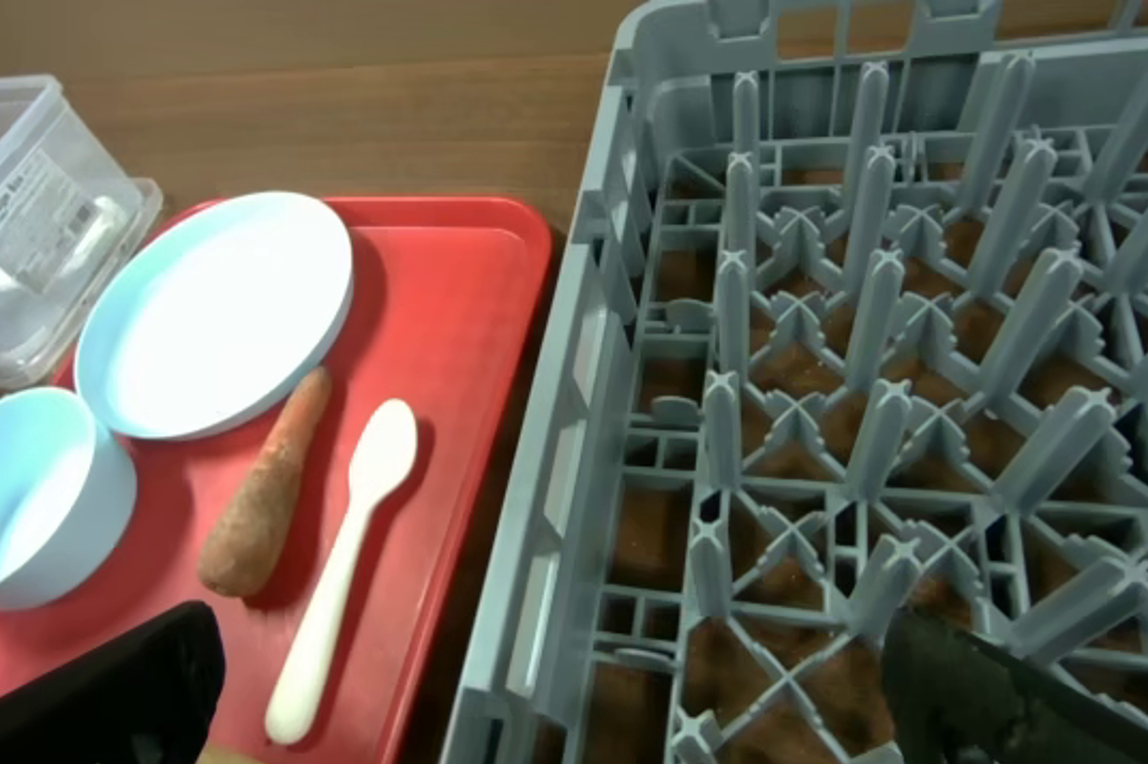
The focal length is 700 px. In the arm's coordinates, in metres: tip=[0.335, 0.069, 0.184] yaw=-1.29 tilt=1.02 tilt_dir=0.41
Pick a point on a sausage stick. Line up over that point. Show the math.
Sausage stick: at (270, 482)
Spot straight below the gripper: (662, 761)
Error right in the picture ≈ -0.176 m
Error up in the picture ≈ 0.118 m
Picture right, in the arm's axes = (cos(yaw), sin(yaw)) = (cos(-1.29), sin(-1.29)) = (0.277, -0.961)
Picture up, in the arm's axes = (-sin(yaw), cos(yaw)) = (0.961, 0.277)
Move = error right × picture right + error up × picture up = -0.176 × (0.277, -0.961) + 0.118 × (0.961, 0.277) = (0.065, 0.202) m
Target = tip + move = (0.335, 0.069) + (0.065, 0.202) = (0.400, 0.271) m
Length of the move = √(0.065² + 0.202²) = 0.212 m
Lined up before the move (within 0.02 m)? 0.212 ≥ 0.02, so no
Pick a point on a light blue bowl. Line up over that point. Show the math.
Light blue bowl: at (3, 503)
Spot straight below the gripper: (662, 761)
Error right in the picture ≈ -0.354 m
Error up in the picture ≈ 0.128 m
Picture right, in the arm's axes = (cos(yaw), sin(yaw)) = (cos(-1.29), sin(-1.29)) = (0.277, -0.961)
Picture up, in the arm's axes = (-sin(yaw), cos(yaw)) = (0.961, 0.277)
Move = error right × picture right + error up × picture up = -0.354 × (0.277, -0.961) + 0.128 × (0.961, 0.277) = (0.025, 0.376) m
Target = tip + move = (0.335, 0.069) + (0.025, 0.376) = (0.360, 0.445) m
Length of the move = √(0.025² + 0.376²) = 0.377 m
Lined up before the move (within 0.02 m)? 0.377 ≥ 0.02, so no
